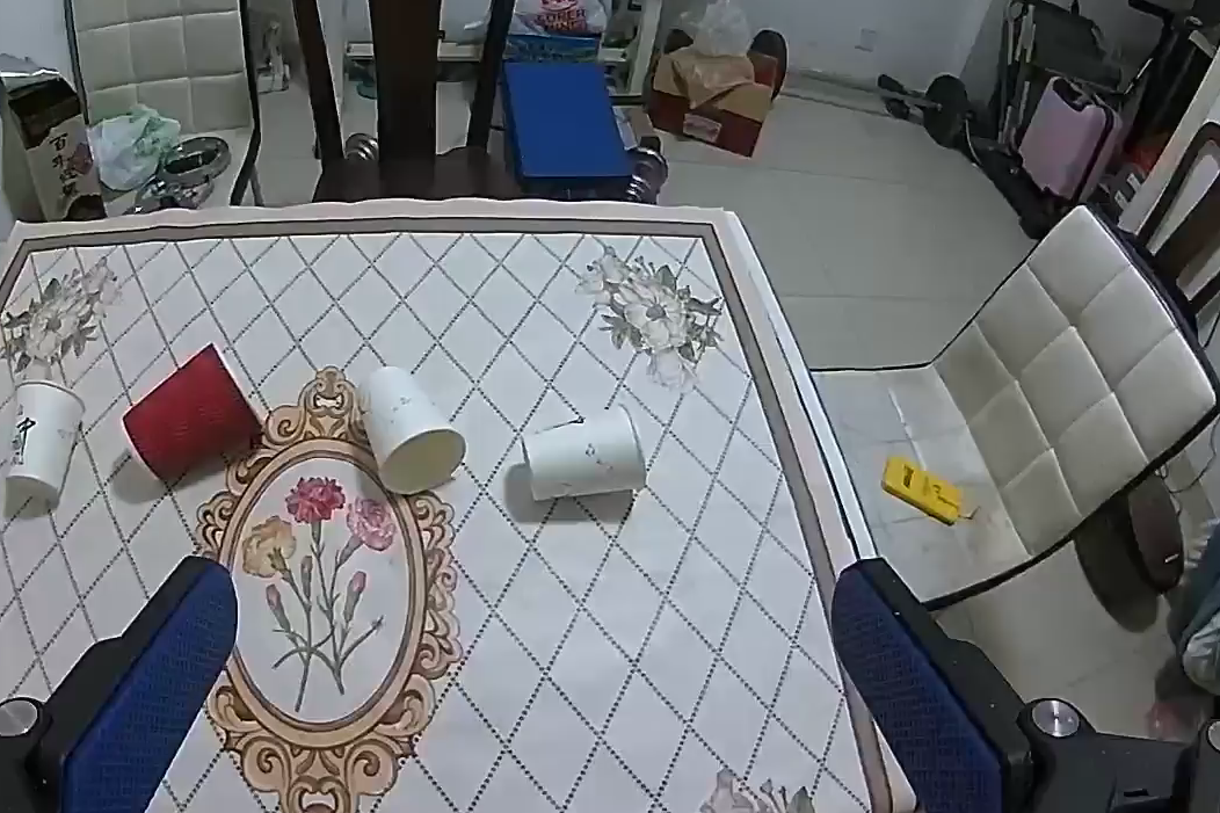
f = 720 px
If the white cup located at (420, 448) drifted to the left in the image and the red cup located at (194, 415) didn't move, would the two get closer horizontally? yes
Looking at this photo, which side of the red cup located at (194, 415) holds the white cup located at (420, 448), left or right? right
